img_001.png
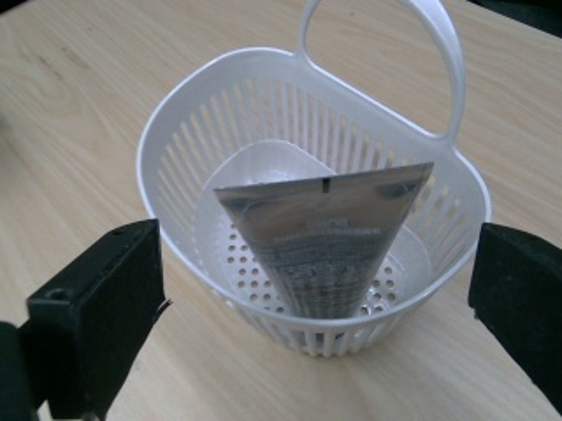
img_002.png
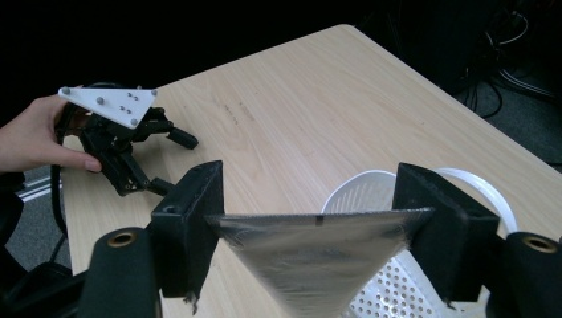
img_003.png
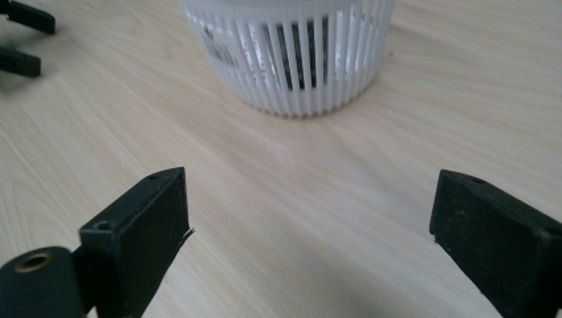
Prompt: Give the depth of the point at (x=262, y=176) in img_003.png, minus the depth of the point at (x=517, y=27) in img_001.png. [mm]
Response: -153

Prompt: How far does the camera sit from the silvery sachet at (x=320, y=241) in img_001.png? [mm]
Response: 136

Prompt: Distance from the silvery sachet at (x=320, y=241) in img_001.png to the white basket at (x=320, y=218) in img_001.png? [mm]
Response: 12

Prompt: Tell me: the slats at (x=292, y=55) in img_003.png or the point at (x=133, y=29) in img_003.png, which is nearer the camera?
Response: slats at (x=292, y=55) in img_003.png

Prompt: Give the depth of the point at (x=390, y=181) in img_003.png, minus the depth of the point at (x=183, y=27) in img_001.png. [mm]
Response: -210

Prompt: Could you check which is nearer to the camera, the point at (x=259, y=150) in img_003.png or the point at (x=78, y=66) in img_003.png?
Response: point at (x=259, y=150) in img_003.png

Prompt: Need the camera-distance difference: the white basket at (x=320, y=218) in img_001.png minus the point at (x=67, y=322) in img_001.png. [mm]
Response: 68

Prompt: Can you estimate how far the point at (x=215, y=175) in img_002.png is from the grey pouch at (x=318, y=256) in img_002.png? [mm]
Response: 41

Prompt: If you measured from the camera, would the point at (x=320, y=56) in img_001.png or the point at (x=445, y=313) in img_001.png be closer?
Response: point at (x=445, y=313) in img_001.png

